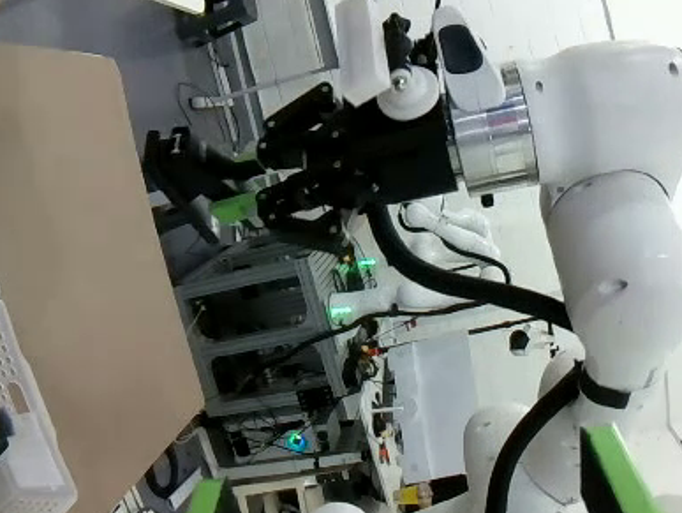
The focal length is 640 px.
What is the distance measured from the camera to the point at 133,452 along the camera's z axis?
0.815 m

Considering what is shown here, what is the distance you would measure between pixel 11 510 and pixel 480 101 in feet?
1.867

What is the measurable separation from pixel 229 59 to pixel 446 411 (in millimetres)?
2677

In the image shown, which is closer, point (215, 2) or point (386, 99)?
point (386, 99)

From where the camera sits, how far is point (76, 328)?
75.9cm

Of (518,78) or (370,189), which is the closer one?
(518,78)

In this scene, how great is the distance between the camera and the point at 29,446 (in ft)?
1.858

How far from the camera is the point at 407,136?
15.58 inches

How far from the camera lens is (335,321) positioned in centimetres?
251.9

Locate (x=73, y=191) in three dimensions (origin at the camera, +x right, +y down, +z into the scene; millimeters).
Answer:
(-358, -88, 803)

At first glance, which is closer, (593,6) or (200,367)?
(200,367)

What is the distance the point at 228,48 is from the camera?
4.030 m

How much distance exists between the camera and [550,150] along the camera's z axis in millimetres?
384

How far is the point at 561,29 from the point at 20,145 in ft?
12.751

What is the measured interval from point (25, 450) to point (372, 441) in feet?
6.454

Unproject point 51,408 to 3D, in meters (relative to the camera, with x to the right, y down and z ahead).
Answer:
(-0.337, 0.171, 0.676)

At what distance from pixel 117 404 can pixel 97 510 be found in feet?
0.497

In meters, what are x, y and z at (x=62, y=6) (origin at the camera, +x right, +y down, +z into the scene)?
(-1.131, -1.005, 2.282)

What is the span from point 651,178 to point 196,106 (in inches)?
127.49

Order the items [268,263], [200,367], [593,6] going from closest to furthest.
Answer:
[268,263] → [200,367] → [593,6]

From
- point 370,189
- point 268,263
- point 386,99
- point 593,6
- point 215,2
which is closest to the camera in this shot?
point 386,99

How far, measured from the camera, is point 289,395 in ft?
8.963

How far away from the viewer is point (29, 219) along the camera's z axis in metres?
0.704
